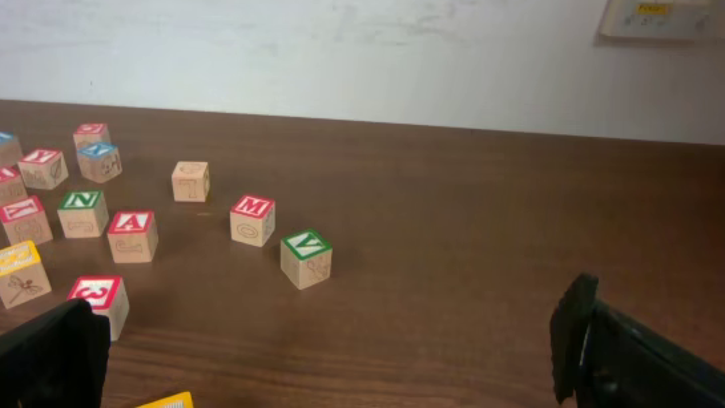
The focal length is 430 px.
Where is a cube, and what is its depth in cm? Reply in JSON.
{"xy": [16, 270], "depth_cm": 30.1}
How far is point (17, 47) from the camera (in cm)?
61.3
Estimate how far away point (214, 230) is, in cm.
39.7
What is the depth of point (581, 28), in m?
0.560
